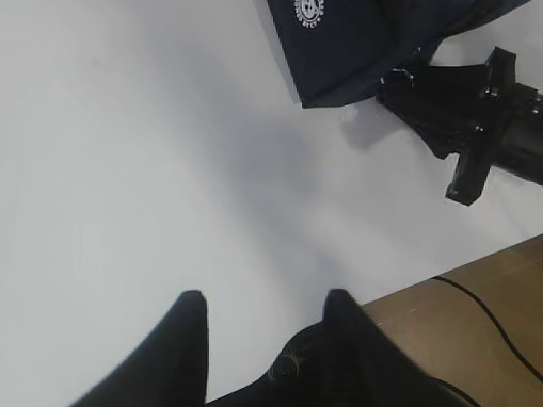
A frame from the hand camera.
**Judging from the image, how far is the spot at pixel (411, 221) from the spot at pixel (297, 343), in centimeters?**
15.6 centimeters.

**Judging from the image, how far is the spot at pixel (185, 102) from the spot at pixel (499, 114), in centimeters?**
25.0 centimeters.

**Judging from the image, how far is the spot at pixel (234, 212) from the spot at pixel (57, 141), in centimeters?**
15.6 centimeters.

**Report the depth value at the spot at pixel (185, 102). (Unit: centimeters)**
45.1 centimeters.

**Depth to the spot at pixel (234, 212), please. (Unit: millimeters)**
451 millimeters.

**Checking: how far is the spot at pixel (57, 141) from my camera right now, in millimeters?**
420 millimeters.

